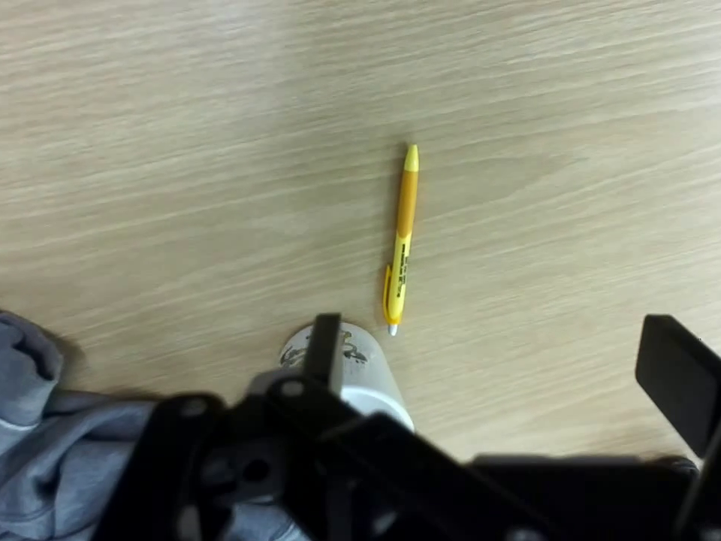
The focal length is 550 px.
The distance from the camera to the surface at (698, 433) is 5.0 inches.
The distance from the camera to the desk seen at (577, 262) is 15.5 inches.
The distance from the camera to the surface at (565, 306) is 16.2 inches.
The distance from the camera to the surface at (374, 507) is 3.6 inches.
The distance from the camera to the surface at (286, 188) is 13.5 inches.
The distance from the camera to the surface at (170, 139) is 12.7 inches.
